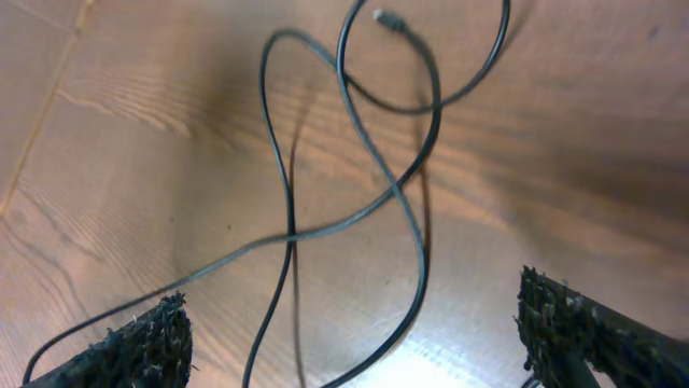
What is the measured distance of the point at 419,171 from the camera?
0.243 meters

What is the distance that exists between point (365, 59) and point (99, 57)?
54.6cm

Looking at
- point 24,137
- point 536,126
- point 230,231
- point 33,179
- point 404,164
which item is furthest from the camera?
point 24,137

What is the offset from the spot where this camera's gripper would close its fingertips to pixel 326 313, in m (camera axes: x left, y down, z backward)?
(0.010, 0.053, -0.160)

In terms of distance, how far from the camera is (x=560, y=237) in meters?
0.191

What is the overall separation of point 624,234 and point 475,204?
0.247 feet

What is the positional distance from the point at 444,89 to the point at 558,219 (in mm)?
114

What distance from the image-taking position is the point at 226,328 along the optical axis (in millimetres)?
302

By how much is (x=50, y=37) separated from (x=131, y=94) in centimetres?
34.6

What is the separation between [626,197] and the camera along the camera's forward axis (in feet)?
0.590

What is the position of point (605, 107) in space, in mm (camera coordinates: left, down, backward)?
(-148, -48, -194)

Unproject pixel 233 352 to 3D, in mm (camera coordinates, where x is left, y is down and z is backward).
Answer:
(91, 135, -291)

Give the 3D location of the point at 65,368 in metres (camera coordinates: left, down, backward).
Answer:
(0.049, 0.031, -0.061)

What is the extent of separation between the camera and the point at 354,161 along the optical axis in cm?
27.3

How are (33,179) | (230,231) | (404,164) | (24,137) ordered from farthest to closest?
(24,137) > (33,179) > (230,231) > (404,164)

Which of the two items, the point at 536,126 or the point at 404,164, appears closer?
the point at 536,126

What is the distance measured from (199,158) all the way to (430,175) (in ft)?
0.840

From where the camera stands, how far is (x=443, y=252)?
0.222 meters

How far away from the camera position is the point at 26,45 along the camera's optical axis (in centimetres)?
64.5

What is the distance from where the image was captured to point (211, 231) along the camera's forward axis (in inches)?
13.38

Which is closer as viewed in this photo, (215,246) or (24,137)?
(215,246)

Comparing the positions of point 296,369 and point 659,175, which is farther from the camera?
point 296,369

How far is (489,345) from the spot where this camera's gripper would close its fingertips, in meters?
0.142

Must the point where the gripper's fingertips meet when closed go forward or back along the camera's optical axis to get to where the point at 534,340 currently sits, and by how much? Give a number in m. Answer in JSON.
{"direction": "back", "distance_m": 0.019}

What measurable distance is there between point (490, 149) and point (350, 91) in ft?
0.411

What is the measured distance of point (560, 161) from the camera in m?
0.200

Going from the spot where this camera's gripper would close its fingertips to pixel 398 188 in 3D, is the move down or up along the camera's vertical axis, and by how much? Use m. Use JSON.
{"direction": "up", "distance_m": 0.038}
